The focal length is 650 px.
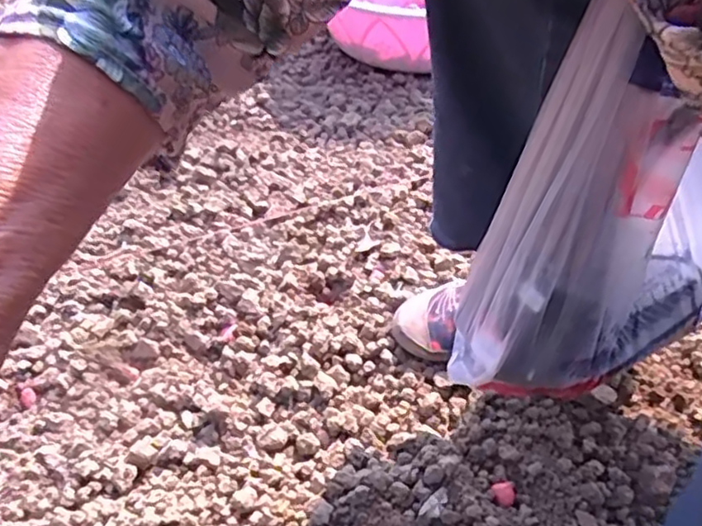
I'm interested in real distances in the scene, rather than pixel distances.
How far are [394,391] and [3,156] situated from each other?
0.402 metres

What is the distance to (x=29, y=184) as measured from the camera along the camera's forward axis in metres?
0.219

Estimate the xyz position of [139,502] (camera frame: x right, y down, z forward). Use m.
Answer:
(-0.157, 0.178, 0.489)

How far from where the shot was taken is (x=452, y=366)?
0.493 meters

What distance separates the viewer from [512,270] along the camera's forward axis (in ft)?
1.345

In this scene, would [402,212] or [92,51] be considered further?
[402,212]

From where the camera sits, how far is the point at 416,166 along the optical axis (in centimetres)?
81.7

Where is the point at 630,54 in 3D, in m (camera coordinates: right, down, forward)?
(0.145, -0.108, 0.337)

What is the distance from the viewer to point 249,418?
1.783 ft

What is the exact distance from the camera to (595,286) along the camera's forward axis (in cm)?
41.0

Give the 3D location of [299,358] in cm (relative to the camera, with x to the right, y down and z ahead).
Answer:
(-4.6, 8.5, 58.2)

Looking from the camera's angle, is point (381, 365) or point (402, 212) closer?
point (381, 365)

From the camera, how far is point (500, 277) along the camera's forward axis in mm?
419

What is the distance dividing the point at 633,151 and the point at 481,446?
26.9 centimetres

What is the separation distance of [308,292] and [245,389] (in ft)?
0.406

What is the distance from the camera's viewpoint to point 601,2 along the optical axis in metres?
0.326

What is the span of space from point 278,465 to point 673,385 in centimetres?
35.1

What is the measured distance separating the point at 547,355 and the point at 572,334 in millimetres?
21

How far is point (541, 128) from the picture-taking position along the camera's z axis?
0.379 metres

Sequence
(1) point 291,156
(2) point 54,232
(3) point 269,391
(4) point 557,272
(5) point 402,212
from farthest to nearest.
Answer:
(1) point 291,156 > (5) point 402,212 > (3) point 269,391 > (4) point 557,272 > (2) point 54,232

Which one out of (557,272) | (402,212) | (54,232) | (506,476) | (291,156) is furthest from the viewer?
(291,156)

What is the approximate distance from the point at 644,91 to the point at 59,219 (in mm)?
300

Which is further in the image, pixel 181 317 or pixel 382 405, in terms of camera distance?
pixel 181 317
